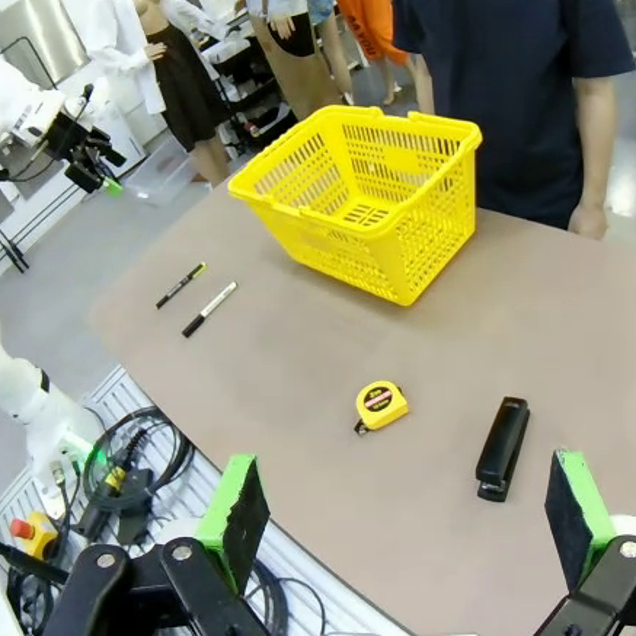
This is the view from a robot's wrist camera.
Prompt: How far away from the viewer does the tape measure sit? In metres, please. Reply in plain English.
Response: Close to 0.667 m.

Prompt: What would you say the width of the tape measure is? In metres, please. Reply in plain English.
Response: About 0.063 m across.

